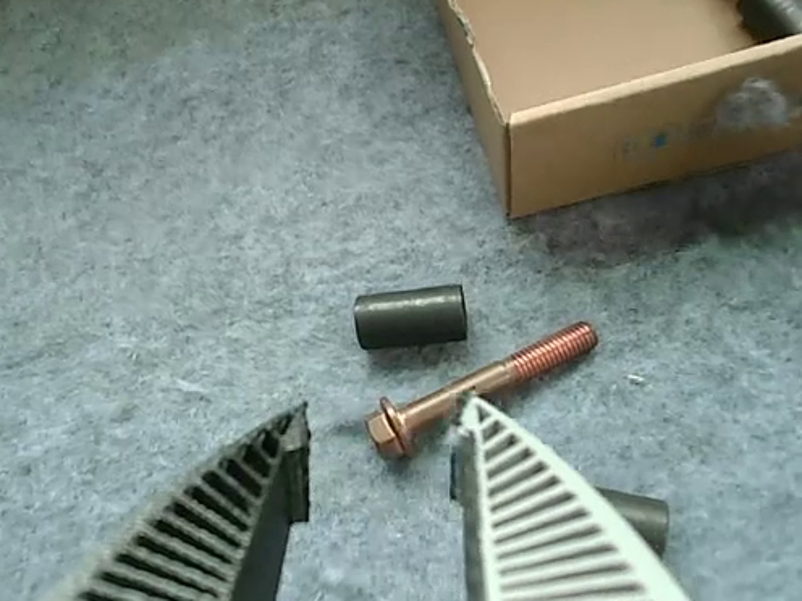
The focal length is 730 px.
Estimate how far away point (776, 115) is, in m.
0.201
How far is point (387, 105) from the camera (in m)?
0.284
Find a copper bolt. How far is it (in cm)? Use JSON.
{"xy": [395, 427], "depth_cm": 21.5}
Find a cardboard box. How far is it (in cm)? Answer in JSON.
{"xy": [607, 60], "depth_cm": 26.7}
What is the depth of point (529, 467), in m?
0.109
